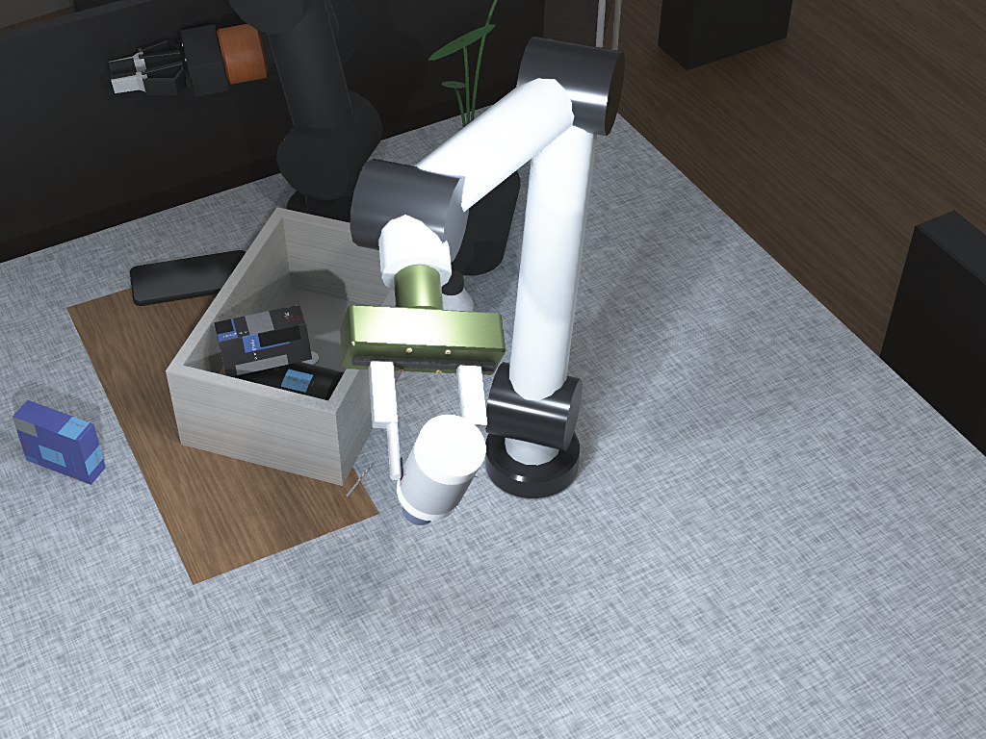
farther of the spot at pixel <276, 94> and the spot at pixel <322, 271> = the spot at pixel <276, 94>
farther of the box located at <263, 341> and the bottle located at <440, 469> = the box
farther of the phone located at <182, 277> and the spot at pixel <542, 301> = the phone located at <182, 277>
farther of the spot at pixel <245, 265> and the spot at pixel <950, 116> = the spot at pixel <950, 116>
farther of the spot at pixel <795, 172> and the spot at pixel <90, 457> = the spot at pixel <795, 172>
